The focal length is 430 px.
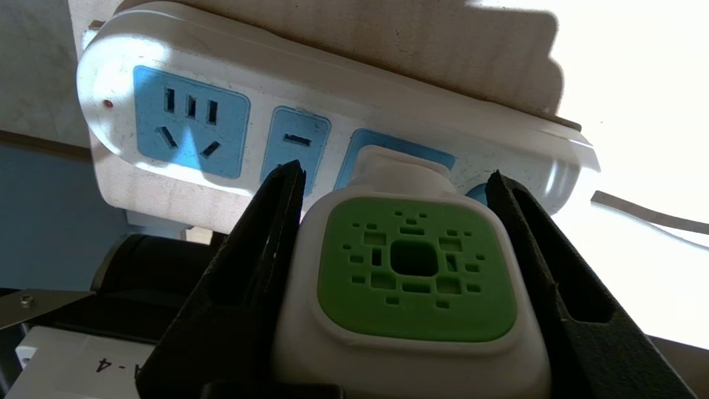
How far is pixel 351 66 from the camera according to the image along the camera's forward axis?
14.6 centimetres

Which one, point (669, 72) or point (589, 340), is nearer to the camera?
point (589, 340)

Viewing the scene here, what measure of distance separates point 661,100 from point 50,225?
4.408 feet

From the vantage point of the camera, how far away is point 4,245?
1069 millimetres

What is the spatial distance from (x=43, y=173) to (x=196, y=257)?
1020 millimetres

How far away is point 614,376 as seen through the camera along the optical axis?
2.59 inches

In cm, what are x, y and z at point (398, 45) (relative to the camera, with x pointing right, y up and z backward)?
(1.6, 5.5, -15.2)

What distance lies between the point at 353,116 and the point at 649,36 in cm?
10.4

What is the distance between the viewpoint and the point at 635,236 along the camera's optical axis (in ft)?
0.63

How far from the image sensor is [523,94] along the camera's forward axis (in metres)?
0.16

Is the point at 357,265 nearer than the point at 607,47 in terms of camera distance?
Yes

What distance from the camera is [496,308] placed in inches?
2.93

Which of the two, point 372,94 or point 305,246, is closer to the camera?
point 305,246

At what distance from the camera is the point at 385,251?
80mm

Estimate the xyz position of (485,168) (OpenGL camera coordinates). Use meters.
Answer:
(0.044, 0.010, -0.142)

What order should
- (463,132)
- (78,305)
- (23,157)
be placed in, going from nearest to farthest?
(463,132) → (78,305) → (23,157)

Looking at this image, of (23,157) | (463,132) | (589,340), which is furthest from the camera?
(23,157)

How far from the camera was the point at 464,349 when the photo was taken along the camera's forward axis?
0.227 feet

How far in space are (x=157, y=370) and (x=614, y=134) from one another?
17.3 cm

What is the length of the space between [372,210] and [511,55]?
0.10 meters

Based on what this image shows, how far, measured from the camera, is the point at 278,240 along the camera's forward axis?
9.1 cm

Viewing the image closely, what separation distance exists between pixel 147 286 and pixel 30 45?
38.71 inches

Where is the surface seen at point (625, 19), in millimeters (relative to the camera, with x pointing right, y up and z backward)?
(90, 60, -139)
